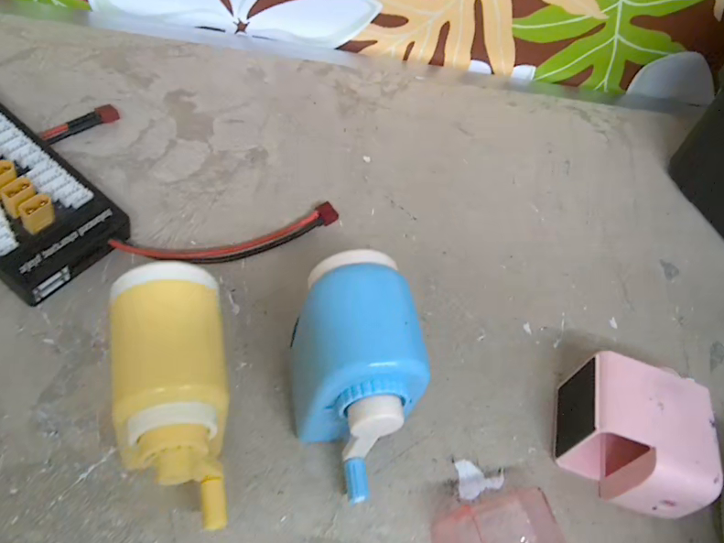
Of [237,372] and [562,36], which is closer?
[237,372]

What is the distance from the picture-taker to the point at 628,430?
1.046 ft

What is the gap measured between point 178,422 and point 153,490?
7.7 cm

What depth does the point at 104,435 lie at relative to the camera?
0.32 meters

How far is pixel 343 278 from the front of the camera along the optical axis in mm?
298

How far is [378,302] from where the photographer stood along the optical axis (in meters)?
0.29

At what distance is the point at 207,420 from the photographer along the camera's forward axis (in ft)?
0.84

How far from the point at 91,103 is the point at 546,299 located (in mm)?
335

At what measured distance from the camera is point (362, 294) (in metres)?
0.29

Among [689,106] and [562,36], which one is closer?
[562,36]

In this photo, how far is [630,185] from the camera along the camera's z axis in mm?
520

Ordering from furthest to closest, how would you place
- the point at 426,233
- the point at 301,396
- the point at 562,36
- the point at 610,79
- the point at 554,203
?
the point at 610,79 → the point at 562,36 → the point at 554,203 → the point at 426,233 → the point at 301,396

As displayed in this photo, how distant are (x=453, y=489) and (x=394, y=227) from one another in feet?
0.56

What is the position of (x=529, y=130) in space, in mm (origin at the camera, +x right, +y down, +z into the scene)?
(147, -114, 527)

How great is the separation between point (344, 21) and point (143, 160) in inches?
8.72

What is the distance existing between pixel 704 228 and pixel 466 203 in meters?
0.22

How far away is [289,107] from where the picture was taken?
18.53 inches

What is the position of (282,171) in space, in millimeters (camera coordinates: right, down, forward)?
(-54, -65, 434)

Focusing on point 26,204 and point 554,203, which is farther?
point 554,203

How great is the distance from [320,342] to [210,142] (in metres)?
0.20

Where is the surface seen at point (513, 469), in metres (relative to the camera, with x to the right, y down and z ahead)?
(0.090, 0.109, 0.355)

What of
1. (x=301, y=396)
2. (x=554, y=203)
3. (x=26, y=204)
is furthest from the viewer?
(x=554, y=203)

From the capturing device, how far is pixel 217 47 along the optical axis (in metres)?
0.49
